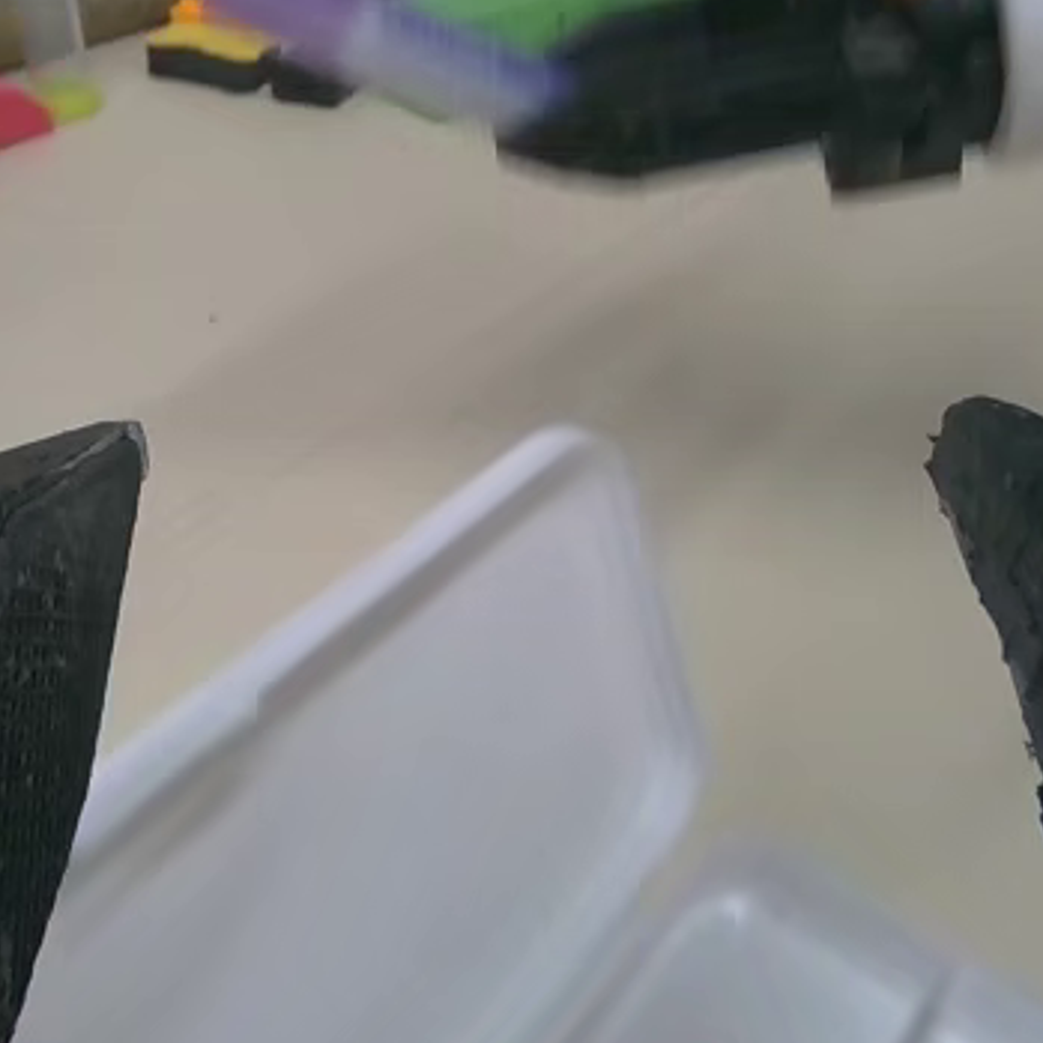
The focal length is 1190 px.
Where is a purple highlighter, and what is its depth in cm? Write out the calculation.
Location: (345, 25)
Opposite edges: (358, 85), (399, 2)
Apparent span = √((399 - 358)² + (85 - 2)²) = 93 px
Actual span ≈ 2.0 cm
Distance from the camera = focal length × actual span / apparent span = 1190 × 2.0 / 93 = 25.6 cm
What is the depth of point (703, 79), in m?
0.241
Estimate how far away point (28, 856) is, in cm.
7.4
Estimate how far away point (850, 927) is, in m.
0.222
